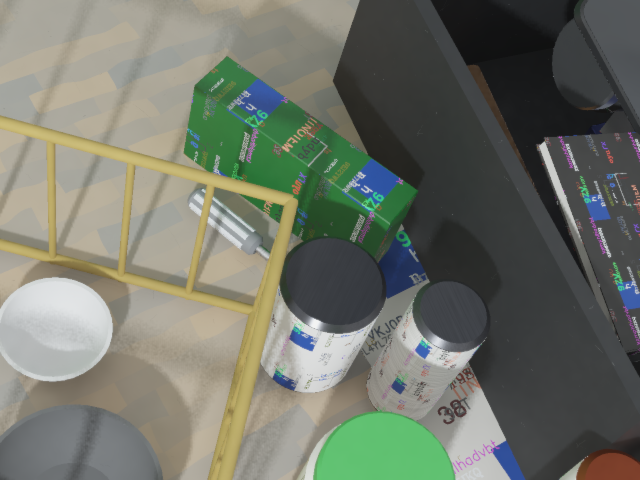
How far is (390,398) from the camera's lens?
0.77m

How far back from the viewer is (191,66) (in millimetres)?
926

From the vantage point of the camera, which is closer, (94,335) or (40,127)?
(40,127)

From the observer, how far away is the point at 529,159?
945 millimetres

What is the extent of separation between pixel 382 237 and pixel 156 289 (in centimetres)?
17.3

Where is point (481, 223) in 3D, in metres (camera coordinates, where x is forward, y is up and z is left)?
(0.765, 0.012, -0.115)

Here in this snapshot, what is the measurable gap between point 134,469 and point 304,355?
5.40 inches

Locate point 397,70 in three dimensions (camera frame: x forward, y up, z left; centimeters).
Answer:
(83.0, 13.1, -6.0)

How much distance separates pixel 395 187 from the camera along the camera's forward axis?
2.592 feet

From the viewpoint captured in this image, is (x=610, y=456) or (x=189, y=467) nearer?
(x=610, y=456)

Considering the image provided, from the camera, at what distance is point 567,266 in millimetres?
687

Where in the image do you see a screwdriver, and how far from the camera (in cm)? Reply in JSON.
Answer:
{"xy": [229, 224], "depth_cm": 83.1}

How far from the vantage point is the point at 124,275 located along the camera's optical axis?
801mm

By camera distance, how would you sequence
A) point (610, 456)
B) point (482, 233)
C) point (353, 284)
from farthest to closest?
point (482, 233), point (353, 284), point (610, 456)

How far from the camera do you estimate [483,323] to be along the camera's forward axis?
2.282 feet

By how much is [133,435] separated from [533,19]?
520 millimetres

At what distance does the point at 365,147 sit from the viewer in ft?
3.01

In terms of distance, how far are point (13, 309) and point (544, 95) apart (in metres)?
0.51
